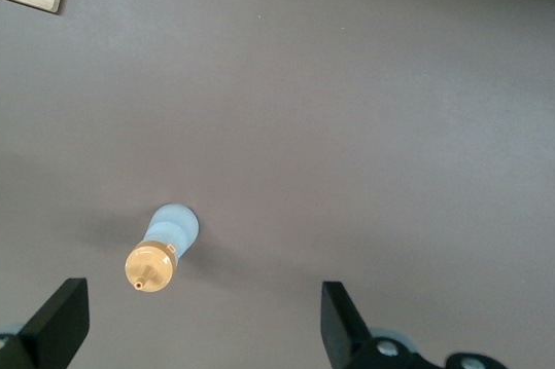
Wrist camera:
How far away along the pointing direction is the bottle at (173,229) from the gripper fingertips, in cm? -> 33.3
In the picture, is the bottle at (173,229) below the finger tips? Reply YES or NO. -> NO.
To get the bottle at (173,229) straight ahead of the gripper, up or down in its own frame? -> down
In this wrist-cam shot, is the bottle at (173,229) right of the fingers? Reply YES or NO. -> NO.
